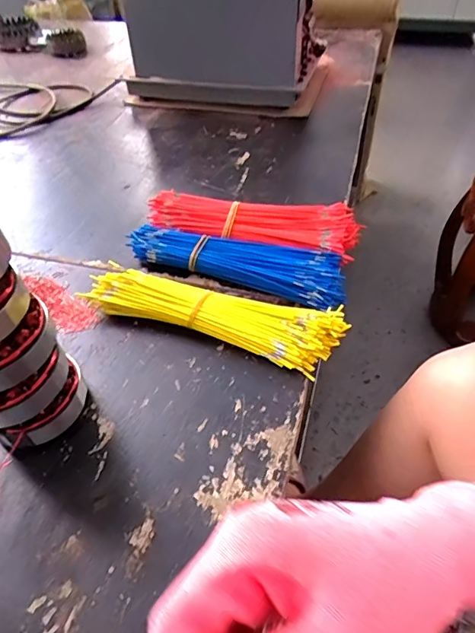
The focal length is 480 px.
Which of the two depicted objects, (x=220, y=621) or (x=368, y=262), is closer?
(x=220, y=621)

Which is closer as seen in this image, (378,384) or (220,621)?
(220,621)

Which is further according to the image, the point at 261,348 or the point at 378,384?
the point at 378,384

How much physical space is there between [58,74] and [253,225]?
2.493 ft

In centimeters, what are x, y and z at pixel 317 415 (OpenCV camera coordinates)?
(17.6, 21.6, 104.1)

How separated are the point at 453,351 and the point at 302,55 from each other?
0.597 meters

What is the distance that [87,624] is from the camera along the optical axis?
0.320 metres

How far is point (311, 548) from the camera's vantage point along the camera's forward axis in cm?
16.2

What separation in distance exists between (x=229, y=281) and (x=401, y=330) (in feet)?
2.453

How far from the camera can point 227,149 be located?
0.753 meters

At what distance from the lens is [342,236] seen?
55.2 cm

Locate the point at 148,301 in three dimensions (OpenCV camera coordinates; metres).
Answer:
(-0.092, -0.015, 0.492)

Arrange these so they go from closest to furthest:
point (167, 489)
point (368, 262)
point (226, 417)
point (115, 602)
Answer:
point (115, 602), point (167, 489), point (226, 417), point (368, 262)

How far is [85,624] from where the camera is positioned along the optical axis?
320mm

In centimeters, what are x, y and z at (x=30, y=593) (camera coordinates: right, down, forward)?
(-14.5, 19.5, 33.5)

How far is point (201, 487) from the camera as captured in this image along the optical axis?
14.91 inches

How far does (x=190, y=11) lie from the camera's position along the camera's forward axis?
31.11 inches

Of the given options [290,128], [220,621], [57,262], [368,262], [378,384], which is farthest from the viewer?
[368,262]

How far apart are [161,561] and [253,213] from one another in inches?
15.44

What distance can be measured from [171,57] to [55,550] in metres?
0.802

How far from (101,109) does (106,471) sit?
72.6 cm

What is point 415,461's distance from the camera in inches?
17.61

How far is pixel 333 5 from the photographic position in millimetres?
1151
